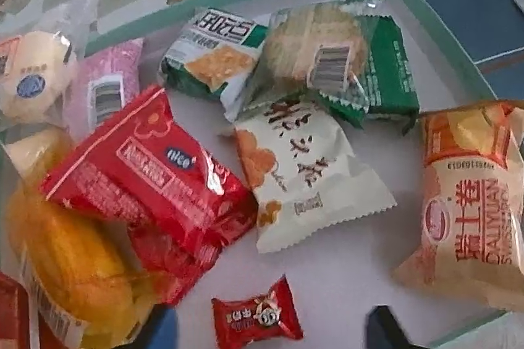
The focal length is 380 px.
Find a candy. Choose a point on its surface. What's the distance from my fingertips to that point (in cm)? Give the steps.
Where the fingertips would meet: at (270, 314), depth ≈ 12.9 cm
Candy: at (269, 314), depth ≈ 15.6 cm
Ahead = object depth - fingertip depth = 15.6 - 12.9 = 2.7 cm
Right of the fingertips ≈ 0.0 cm
Down from the fingertips ≈ 0.7 cm
Total distance = √(ahead² + right² + down²) = √(2.7² + 0.0² + 0.7²) = 2.8 cm
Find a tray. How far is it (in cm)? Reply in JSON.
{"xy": [338, 272], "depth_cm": 17.4}
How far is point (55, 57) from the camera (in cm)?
16.9
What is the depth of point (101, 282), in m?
0.15
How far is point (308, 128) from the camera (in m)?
0.18
